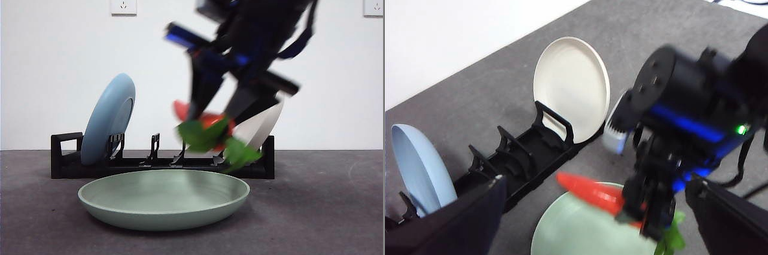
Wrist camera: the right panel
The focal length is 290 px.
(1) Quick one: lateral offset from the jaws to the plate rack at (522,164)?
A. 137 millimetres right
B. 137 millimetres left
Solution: B
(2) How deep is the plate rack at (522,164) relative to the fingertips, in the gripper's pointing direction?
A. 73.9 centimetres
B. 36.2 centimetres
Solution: B
